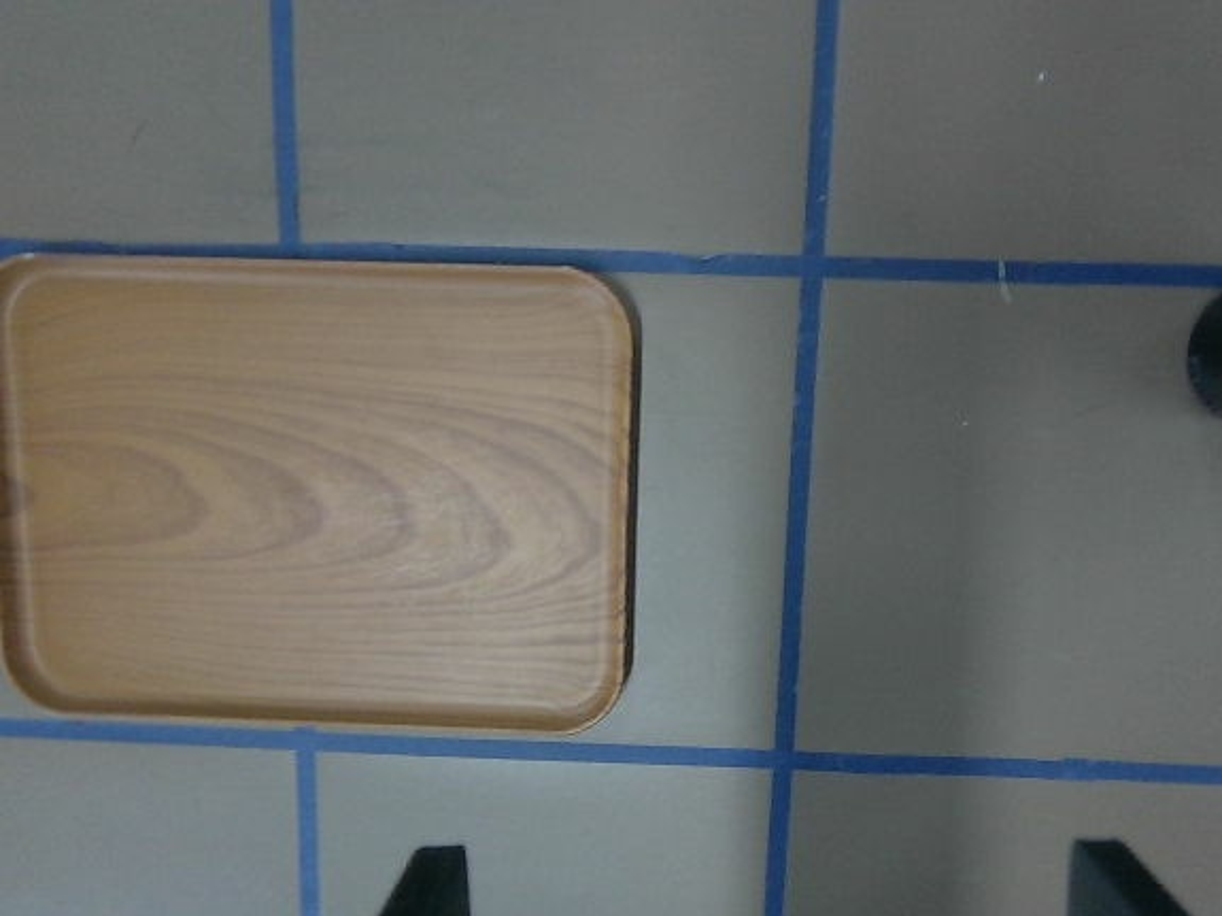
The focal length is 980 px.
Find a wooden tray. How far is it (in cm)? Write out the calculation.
Pixel: (313, 489)
Opposite edges: (307, 719), (319, 264)
Apparent size = sqrt((319 - 307)^2 + (719 - 264)^2) = 455 px
Actual size ≈ 22.4 cm
Depth = focal length * actual size / apparent size = 980 * 22.4 / 455 = 48.2 cm
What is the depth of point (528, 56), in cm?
43.9
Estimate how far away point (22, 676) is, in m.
0.49
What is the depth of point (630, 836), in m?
0.50
